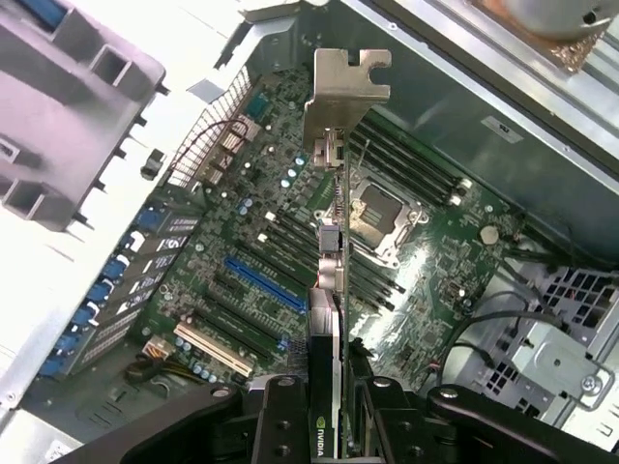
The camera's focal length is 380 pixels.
Who is nearer to the camera, the spot at [150, 56] or the gpu seen at [329, 289]?
Answer: the gpu seen at [329, 289]
How distant is the silver bracket seen at [347, 85] from the gpu seen at [329, 289]?
Answer: approximately 0.078 m
Ranking the silver bracket seen at [347, 85] and the spot at [535, 33] by distance from the camera, which comes out farther?
Answer: the spot at [535, 33]
Checking: how far is the motherboard seen at [242, 223] from the spot at [535, 33]?
Answer: approximately 0.374 m
I need the actual distance from the spot at [150, 56] to the spot at [427, 208], not the on-screen one.
Answer: approximately 0.326 m
Please compute the straight-line distance between the spot at [276, 275] and the spot at [133, 113].
Answer: approximately 0.223 m
Depth of the motherboard seen at [242, 223] from the viewer?
Answer: approximately 0.383 m
Could you check if the spot at [276, 275] is closer to the camera than 0.5 m? Write 1 for yes and 0 for no.
Answer: 1
